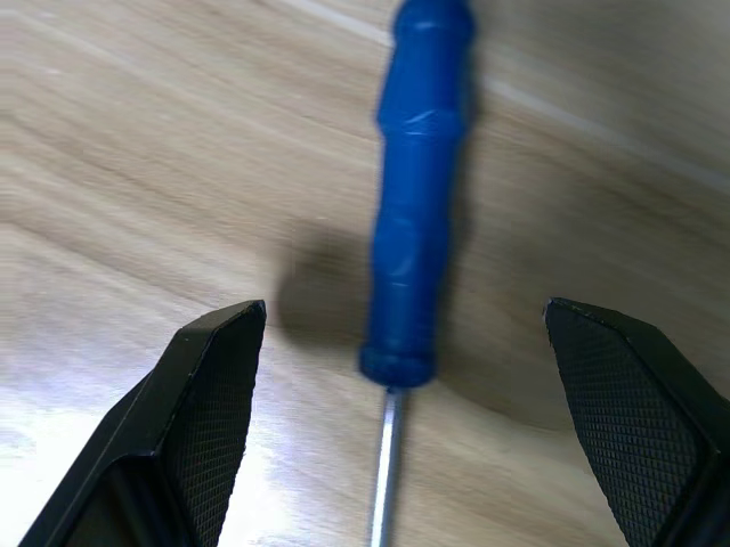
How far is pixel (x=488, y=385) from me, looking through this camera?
Around 11.3 centimetres
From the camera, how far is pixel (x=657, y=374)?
Around 6.7 centimetres
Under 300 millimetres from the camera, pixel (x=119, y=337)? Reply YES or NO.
YES
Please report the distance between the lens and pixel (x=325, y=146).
Around 11.4 centimetres
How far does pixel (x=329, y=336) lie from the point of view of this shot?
Around 11.3 centimetres
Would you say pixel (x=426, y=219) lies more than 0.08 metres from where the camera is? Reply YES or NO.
YES
